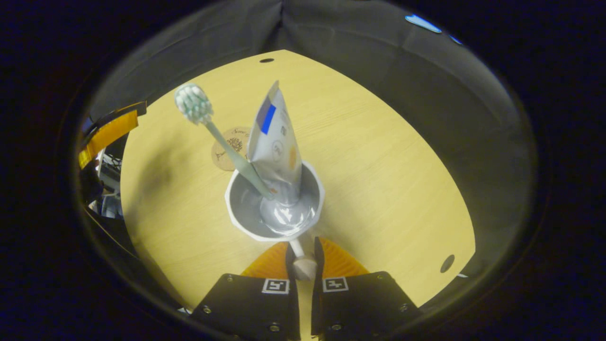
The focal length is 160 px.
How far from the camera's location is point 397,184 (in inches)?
8.79

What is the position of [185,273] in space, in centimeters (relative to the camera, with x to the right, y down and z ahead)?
(-21.4, 19.0, 18.4)

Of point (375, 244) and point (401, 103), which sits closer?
point (375, 244)

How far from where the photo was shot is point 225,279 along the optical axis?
0.068 m

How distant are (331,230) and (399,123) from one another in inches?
11.76

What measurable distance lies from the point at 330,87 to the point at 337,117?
0.137 meters

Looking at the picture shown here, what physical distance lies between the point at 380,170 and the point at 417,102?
0.303 meters

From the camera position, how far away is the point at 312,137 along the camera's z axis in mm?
264

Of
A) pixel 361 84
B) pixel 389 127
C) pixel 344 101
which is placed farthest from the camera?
pixel 361 84

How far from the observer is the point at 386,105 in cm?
29.6

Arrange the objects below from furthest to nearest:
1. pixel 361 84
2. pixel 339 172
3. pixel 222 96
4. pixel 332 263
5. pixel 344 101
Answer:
1. pixel 361 84
2. pixel 222 96
3. pixel 344 101
4. pixel 339 172
5. pixel 332 263

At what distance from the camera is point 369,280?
68mm

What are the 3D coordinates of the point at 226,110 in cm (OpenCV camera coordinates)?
(-18.0, -21.1, 31.4)

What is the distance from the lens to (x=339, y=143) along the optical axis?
258mm

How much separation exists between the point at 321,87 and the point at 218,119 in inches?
10.63

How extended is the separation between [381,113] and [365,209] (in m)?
0.254

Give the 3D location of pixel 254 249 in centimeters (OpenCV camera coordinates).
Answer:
(-6.4, 10.4, 20.1)

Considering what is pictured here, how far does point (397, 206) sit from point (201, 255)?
1.098ft

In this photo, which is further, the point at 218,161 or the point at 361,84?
the point at 361,84

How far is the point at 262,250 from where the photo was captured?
0.199 metres

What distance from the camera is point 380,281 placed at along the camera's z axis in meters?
0.064

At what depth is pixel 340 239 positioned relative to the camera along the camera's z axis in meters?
0.200
